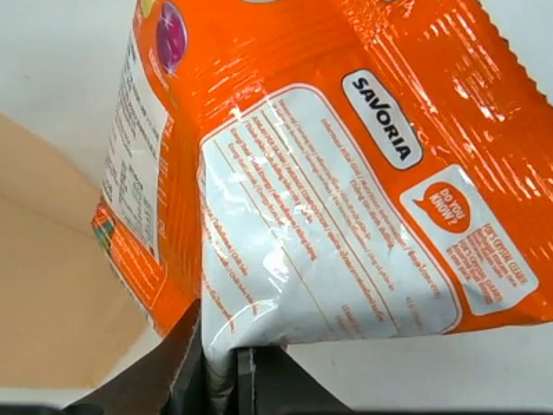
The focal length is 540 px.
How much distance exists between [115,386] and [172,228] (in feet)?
0.232

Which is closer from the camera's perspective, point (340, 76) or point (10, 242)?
point (340, 76)

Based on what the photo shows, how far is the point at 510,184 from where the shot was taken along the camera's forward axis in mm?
113

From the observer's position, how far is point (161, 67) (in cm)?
13.5

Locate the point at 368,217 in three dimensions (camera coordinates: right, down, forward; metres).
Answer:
(0.019, 0.002, 0.113)

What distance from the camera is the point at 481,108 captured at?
0.116 meters

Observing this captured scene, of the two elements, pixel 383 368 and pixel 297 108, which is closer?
pixel 297 108

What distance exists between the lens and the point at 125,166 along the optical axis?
0.163 meters

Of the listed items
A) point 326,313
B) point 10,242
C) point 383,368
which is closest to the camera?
point 326,313

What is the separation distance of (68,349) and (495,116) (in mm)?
315

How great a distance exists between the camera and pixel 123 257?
0.177 m

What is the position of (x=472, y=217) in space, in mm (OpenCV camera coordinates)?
(40, 2, 114)

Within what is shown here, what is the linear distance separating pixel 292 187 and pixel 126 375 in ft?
0.166

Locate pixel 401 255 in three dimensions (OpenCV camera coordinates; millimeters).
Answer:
(26, 10, 112)

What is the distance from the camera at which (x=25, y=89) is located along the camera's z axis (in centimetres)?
52.9

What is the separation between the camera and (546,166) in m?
0.113

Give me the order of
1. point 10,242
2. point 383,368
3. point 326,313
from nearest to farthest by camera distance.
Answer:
point 326,313, point 10,242, point 383,368

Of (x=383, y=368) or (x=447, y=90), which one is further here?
(x=383, y=368)

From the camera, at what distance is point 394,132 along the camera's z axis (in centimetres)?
11.7

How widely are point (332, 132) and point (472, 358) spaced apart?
10.38 inches

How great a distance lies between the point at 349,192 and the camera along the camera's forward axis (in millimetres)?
114
